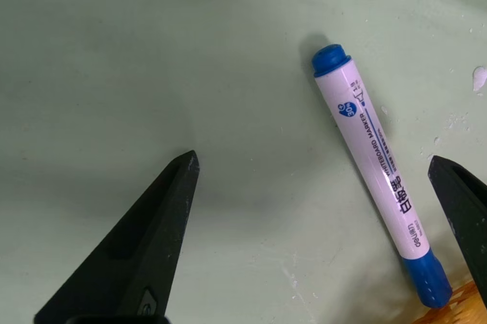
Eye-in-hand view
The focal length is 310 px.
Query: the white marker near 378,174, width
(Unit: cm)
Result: About 1.5 cm
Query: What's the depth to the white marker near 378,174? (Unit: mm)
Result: About 135 mm
